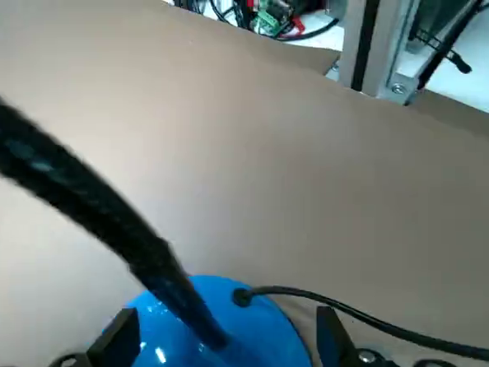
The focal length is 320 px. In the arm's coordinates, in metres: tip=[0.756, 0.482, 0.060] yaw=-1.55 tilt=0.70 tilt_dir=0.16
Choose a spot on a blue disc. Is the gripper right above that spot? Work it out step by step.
Blue disc: pixel (263, 354)
Spot straight below the gripper: (237, 320)
Gap right in the image ~ 0.015 m
Gap up in the image ~ -0.016 m
Image right, in the arm's axes = (cos(yaw), sin(yaw)) = (cos(-1.55), sin(-1.55)) = (0.021, -1.000)
Image up, in the arm's axes = (-sin(yaw), cos(yaw)) = (1.000, 0.021)
Move = gap right * image right + gap up * image up = 0.015 * (0.021, -1.000) + (-0.016) * (1.000, 0.021) = (-0.016, -0.015) m
Goal = tip + move = (0.756, 0.482) + (-0.016, -0.015) = (0.740, 0.467) m
Length of the move = sqrt((-0.016)**2 + (-0.015)**2) = 0.022 m
Lined up (within 0.02 m)? 0.022 >= 0.02, so no
